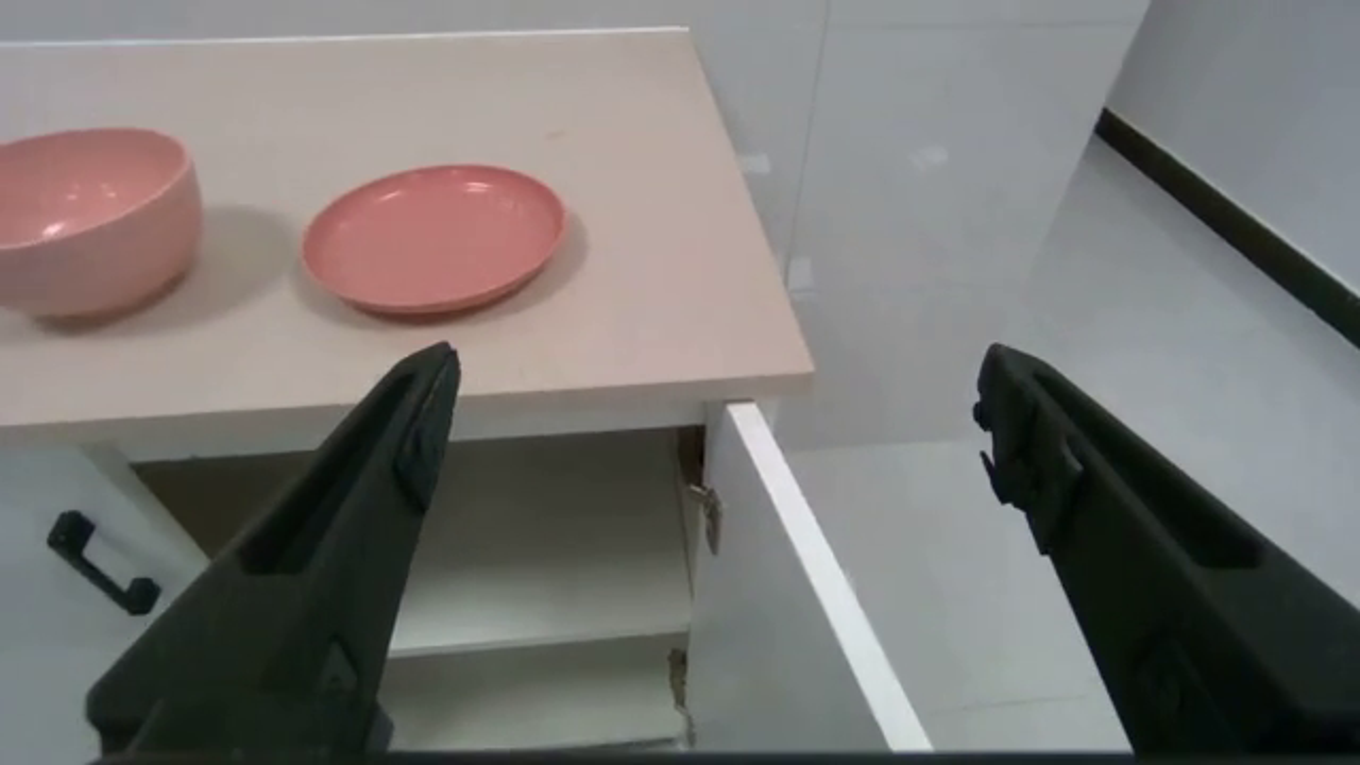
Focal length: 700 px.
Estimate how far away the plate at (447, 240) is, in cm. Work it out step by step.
Actual size: about 16.7 cm
Endpoints: (302, 248), (565, 235)
Apparent size = sqrt((565 - 302)^2 + (248 - 235)^2) = 263 px
Depth = focal length * actual size / apparent size = 700 * 16.7 / 263 = 44.4 cm
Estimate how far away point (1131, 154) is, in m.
1.96
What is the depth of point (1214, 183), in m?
1.73
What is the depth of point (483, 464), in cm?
77.1
